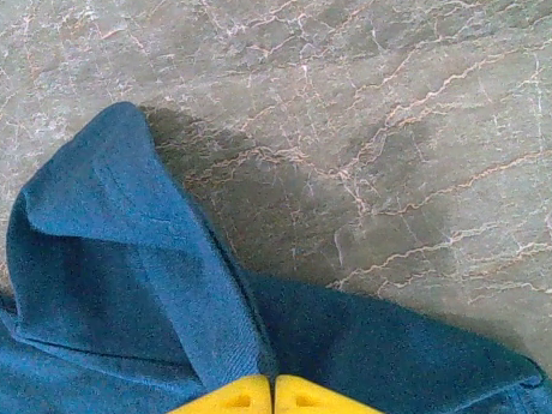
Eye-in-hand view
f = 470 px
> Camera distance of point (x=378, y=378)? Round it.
17 cm
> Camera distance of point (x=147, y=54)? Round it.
19 cm
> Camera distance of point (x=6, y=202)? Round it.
21 cm
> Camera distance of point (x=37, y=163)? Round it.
21 cm
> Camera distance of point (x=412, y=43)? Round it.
17 cm
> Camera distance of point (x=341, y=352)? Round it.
18 cm
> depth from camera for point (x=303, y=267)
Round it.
19 cm
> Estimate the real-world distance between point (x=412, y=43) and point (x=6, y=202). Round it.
19 cm
